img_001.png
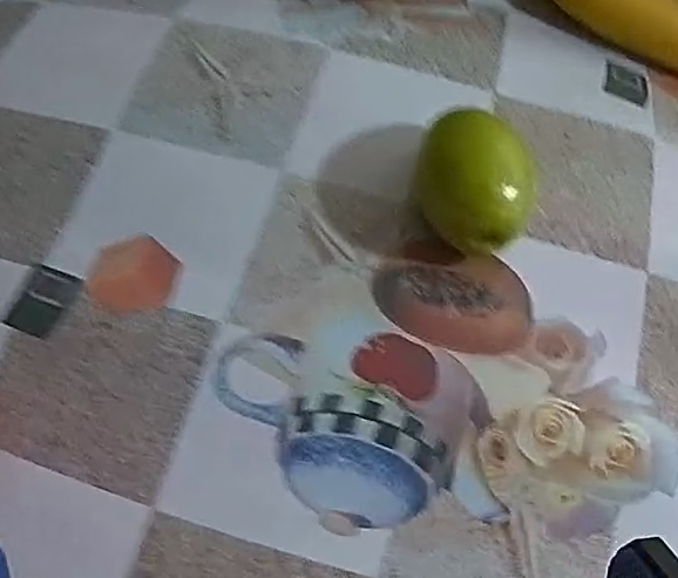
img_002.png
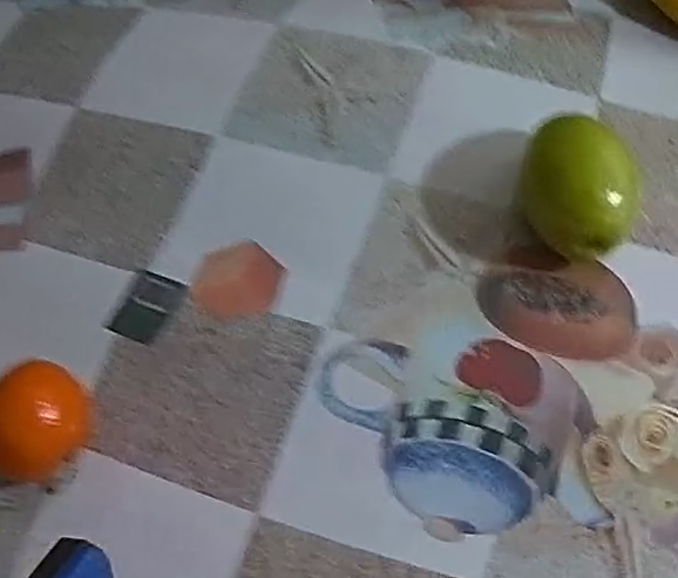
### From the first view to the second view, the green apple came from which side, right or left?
left

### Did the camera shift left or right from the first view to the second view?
left

